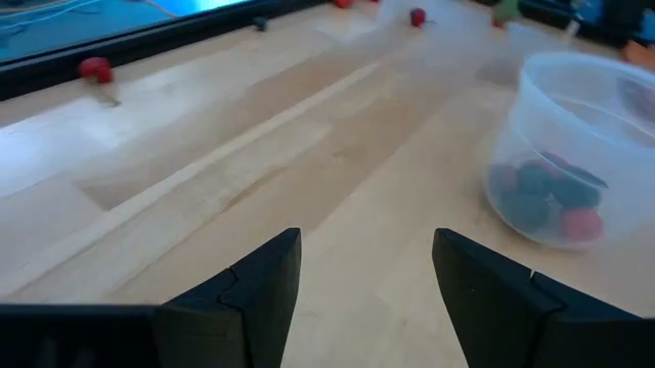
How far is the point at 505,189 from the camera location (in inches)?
8.47

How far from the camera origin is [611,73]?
0.214 m

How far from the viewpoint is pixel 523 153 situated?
193 mm

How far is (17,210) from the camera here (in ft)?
0.590

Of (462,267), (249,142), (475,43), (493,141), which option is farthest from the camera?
(475,43)

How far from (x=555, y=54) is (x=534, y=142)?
74 mm

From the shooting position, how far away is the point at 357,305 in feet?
0.558

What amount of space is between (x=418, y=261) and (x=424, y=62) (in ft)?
0.953

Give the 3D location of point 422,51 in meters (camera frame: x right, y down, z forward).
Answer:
(0.119, -0.177, 0.428)

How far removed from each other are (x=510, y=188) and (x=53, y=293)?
0.833ft

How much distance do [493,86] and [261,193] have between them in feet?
1.019

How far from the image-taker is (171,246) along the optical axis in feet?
0.583

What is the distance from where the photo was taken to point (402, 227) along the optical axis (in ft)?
0.693

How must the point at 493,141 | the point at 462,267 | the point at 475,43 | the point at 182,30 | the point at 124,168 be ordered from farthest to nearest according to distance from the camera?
the point at 475,43
the point at 182,30
the point at 493,141
the point at 124,168
the point at 462,267

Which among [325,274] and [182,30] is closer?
[325,274]

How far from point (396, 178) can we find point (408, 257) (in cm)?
6.8

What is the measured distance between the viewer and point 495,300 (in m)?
0.071

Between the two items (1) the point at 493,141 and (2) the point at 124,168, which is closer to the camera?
(2) the point at 124,168

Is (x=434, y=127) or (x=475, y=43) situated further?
(x=475, y=43)

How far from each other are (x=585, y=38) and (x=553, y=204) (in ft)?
1.678

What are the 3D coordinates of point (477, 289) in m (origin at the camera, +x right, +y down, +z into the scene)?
(0.035, 0.024, 0.078)

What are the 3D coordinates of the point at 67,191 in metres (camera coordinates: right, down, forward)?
(-0.155, 0.002, 0.193)

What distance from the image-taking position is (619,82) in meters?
0.215
